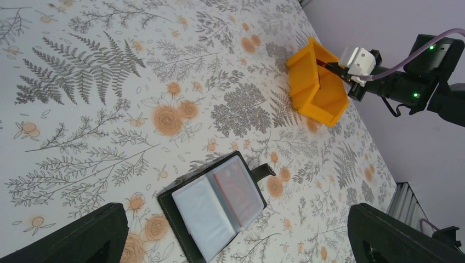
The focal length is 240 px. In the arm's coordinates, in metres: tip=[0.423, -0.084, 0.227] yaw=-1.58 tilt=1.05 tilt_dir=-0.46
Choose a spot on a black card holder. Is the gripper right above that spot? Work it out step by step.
Black card holder: pixel (264, 171)
Spot straight below the gripper: (117, 236)
Gap right in the image: about 0.203 m
Gap up in the image: about 0.104 m
Image right, in the arm's axes = (cos(yaw), sin(yaw)) = (cos(-1.58), sin(-1.58)) = (-0.009, -1.000)
Image up, in the arm's axes = (-sin(yaw), cos(yaw)) = (1.000, -0.009)
Move = gap right * image right + gap up * image up = 0.203 * (-0.009, -1.000) + 0.104 * (1.000, -0.009) = (0.102, -0.204) m
New position = tip + move = (0.423, -0.084) + (0.102, -0.204) = (0.525, -0.288) m
Length of the move = sqrt(0.102^2 + (-0.204)^2) = 0.228 m
Lined up (within 0.02 m)? 0.228 >= 0.02, so no
